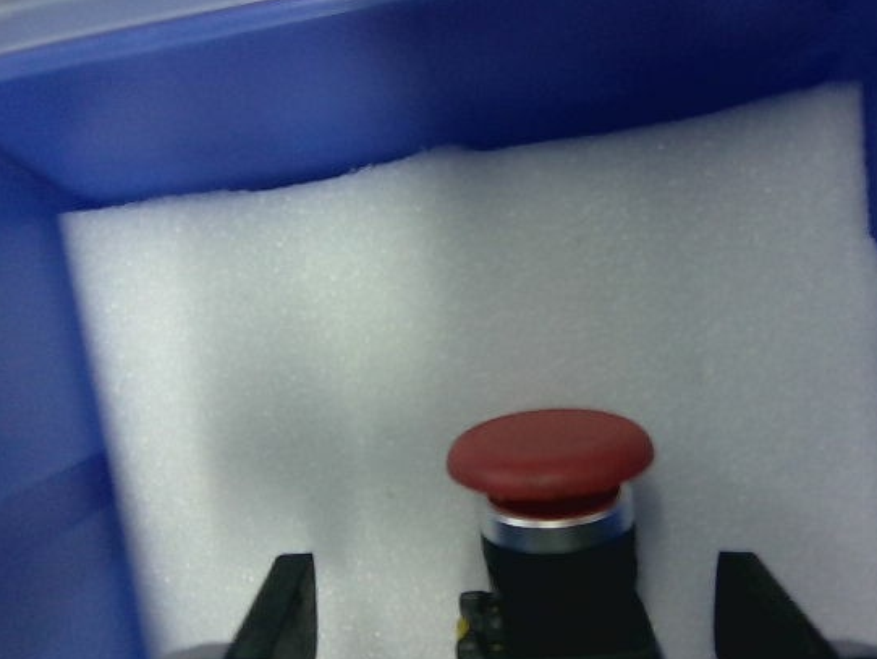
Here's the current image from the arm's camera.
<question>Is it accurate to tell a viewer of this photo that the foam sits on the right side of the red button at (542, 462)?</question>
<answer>No.</answer>
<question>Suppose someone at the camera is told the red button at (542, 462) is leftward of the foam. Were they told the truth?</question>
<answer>No.</answer>
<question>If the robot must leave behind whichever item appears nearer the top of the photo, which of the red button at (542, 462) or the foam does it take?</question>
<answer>The red button.</answer>
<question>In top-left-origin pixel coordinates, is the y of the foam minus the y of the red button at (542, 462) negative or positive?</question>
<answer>Negative.</answer>
